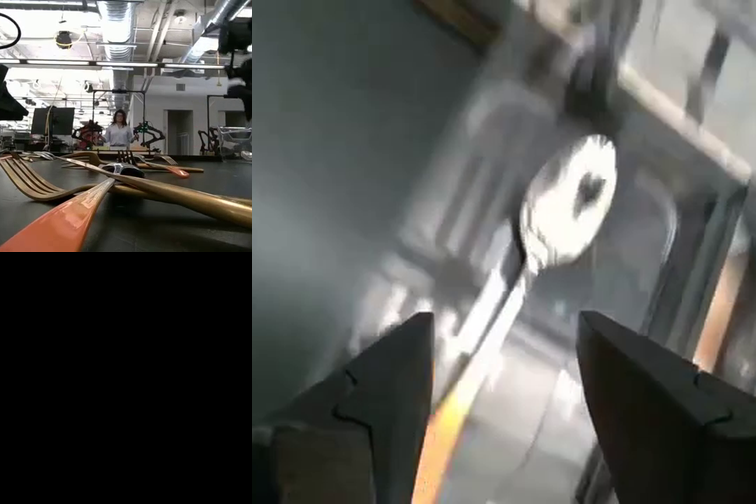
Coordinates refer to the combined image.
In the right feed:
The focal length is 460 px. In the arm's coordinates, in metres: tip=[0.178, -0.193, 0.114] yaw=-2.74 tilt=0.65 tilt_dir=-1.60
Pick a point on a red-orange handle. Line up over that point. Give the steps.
Red-orange handle: at (443, 440)
Going straight down, the gripper lands at: (410, 344)
Error right in the picture ~ 0.017 m
Error up in the picture ~ -0.045 m
Picture right, in the arm's axes = (cos(yaw), sin(yaw)) = (cos(-2.74), sin(-2.74)) = (-0.920, -0.391)
Picture up, in the arm's axes = (-sin(yaw), cos(yaw)) = (0.391, -0.920)
Move = error right * picture right + error up * picture up = 0.017 * (-0.920, -0.391) + (-0.045) * (0.391, -0.920) = (-0.033, 0.035) m
Target = tip + move = (0.178, -0.193) + (-0.033, 0.035) = (0.145, -0.158) m
Length of the move = sqrt((-0.033)**2 + 0.035**2) = 0.048 m
Lined up before moving (within 0.02 m)? 0.048 >= 0.02, so no
